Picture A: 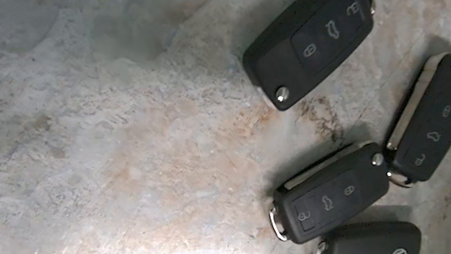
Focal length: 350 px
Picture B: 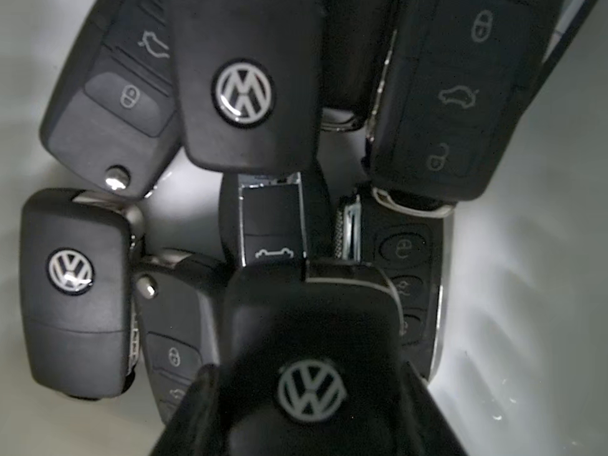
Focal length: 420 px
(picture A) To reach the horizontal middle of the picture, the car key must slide left.
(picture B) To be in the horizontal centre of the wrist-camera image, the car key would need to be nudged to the right.
